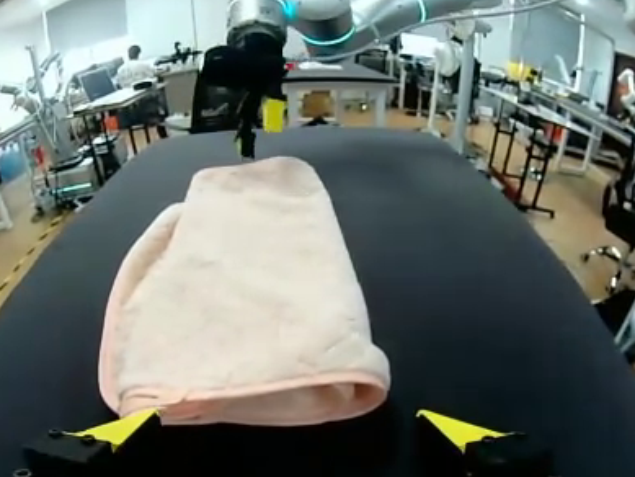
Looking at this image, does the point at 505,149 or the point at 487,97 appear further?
the point at 487,97

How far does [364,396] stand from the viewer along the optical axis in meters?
0.190

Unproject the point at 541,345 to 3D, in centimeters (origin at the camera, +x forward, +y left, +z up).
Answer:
(25.3, -20.4, -8.7)

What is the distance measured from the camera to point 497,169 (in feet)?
8.604

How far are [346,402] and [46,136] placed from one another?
2.804 metres

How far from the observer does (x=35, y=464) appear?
0.050 metres

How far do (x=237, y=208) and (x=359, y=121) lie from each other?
310.3 centimetres

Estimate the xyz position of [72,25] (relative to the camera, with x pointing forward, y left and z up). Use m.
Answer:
(2.921, 2.912, 2.865)

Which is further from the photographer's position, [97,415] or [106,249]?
[106,249]

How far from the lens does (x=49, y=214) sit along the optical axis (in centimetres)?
197.9

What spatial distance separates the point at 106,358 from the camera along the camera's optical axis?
203mm

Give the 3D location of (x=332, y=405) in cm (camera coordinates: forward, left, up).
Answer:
(18.9, -1.0, -9.9)

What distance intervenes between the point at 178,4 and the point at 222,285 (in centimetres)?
447.5

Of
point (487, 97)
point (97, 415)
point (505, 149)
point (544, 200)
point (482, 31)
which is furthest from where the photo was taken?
point (487, 97)

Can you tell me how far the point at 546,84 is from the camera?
3.294 m

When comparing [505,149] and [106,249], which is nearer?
[106,249]

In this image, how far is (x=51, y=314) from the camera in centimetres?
26.5

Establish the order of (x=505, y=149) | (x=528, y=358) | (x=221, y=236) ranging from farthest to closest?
1. (x=505, y=149)
2. (x=221, y=236)
3. (x=528, y=358)

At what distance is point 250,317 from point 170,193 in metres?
0.346

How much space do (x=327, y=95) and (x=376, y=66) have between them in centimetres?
86.9

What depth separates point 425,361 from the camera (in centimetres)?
24.2

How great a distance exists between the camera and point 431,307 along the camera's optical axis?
0.292m

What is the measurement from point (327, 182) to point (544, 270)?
0.320 metres
